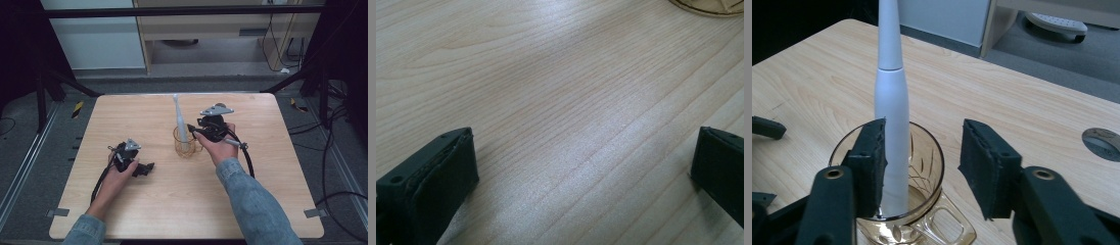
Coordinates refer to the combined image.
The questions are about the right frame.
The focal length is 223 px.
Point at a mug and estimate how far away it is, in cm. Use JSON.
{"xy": [929, 203], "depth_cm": 13.2}
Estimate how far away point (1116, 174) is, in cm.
23.8
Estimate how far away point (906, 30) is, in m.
1.597
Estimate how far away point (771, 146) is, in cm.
28.9
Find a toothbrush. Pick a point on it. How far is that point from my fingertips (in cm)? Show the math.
Where the fingertips would meet: pixel (922, 135), depth ≈ 11.2 cm
Toothbrush: pixel (892, 107), depth ≈ 14.1 cm
Forward = object depth - fingertip depth = 14.1 - 11.2 = 2.9 cm
Right of the fingertips ≈ -1.7 cm
Down from the fingertips ≈ -1.6 cm
Distance = sqrt(forward^2 + right^2 + down^2) = sqrt(2.9^2 + (-1.7)^2 + (-1.6)^2) = 3.7 cm
